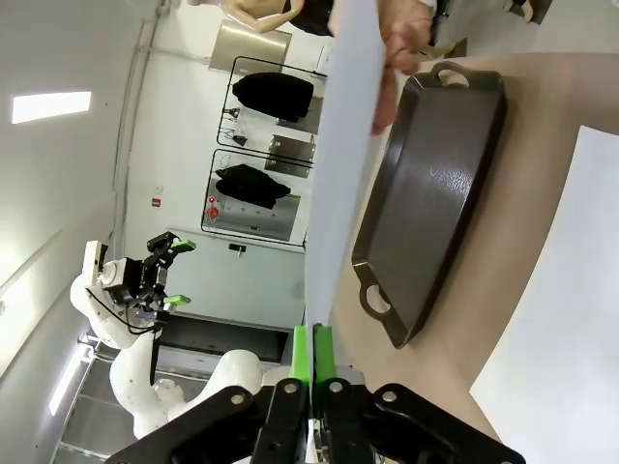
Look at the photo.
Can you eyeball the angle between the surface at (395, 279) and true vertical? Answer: Approximately 89°.
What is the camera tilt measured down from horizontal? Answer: Approximately 13°.
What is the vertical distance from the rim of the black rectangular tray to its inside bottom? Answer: Approximately 23 mm.
